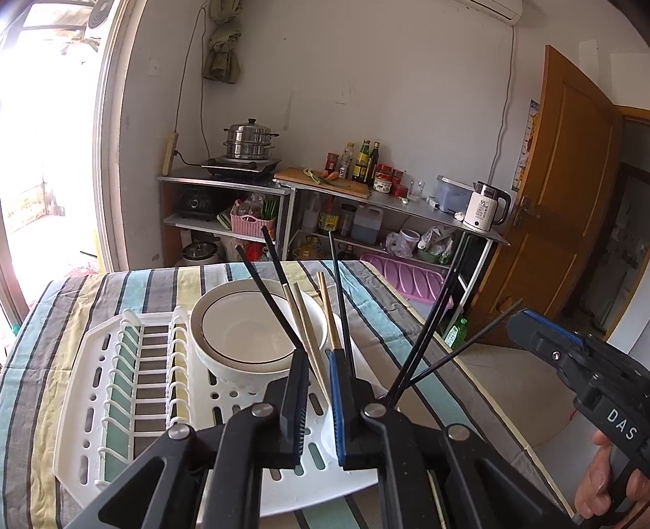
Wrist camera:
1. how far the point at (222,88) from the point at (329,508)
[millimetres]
approx. 1916 millimetres
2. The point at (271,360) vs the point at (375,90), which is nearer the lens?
the point at (271,360)
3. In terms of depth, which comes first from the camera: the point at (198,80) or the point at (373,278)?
the point at (373,278)
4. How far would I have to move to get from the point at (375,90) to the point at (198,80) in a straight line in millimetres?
approx. 1024 millimetres
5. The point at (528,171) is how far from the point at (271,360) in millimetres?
approx. 1497 millimetres
